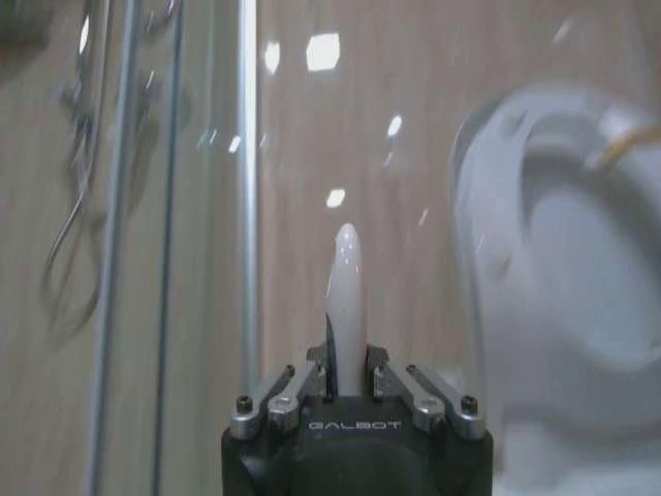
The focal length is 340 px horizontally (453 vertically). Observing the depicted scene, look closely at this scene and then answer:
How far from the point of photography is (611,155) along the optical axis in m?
0.513

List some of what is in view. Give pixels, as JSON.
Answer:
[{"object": "toilet brush", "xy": [346, 299]}]

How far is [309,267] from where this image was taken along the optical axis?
851mm

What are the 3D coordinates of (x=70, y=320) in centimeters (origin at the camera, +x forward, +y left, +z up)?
(80.2, 63.0, -11.9)

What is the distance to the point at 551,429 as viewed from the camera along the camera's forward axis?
44.9 cm

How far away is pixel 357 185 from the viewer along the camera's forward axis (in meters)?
0.896

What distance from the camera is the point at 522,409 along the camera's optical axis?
1.477 ft

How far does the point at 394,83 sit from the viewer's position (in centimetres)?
96.6

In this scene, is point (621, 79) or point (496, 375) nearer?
point (496, 375)

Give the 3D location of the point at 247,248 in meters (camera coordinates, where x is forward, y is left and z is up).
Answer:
(0.842, 0.214, 0.011)

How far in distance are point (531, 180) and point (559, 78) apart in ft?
1.813

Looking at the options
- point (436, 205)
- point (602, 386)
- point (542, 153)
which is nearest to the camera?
point (602, 386)

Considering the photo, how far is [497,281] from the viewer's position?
1.489 ft

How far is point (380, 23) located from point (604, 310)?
2.727 feet

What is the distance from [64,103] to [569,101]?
3.935 feet

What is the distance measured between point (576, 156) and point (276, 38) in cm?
85.2

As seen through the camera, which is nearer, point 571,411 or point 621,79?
point 571,411

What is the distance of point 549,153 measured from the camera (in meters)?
0.556
